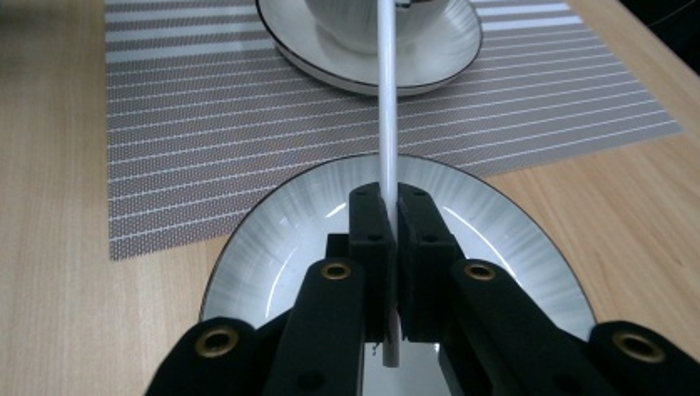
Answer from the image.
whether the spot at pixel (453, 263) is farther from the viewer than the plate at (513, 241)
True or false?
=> false
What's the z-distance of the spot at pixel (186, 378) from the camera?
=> 1.9 inches
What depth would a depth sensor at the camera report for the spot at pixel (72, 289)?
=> 7.0 inches
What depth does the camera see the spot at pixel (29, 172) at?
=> 8.1 inches
